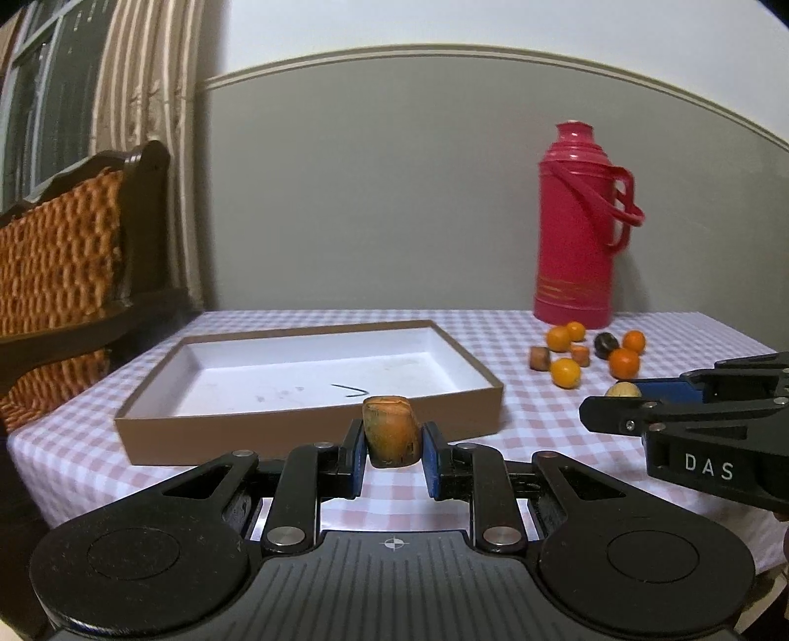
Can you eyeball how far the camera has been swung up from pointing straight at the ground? 74°
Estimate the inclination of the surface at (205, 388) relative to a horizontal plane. 1°
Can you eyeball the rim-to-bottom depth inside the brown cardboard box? 0.04 m
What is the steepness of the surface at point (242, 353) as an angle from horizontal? 86°
